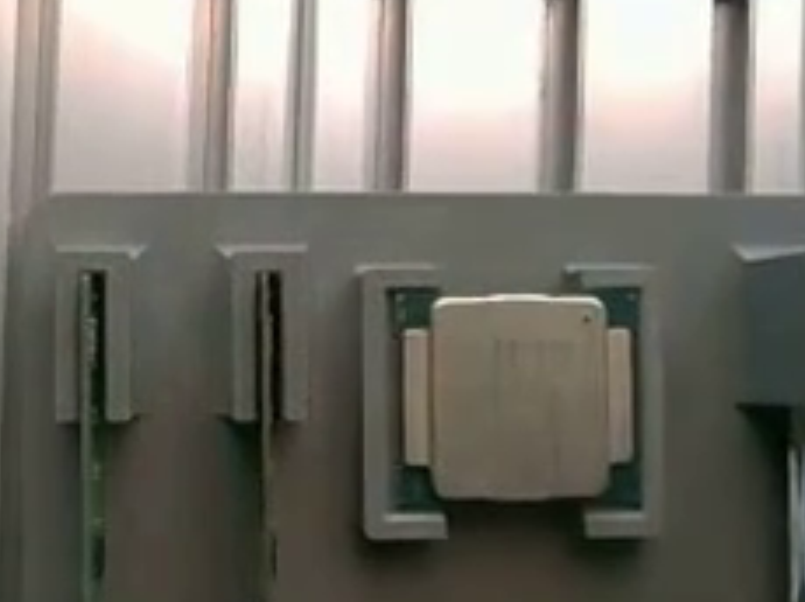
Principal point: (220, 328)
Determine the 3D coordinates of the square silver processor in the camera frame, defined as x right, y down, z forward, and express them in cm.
6.3, 1.5, 29.2
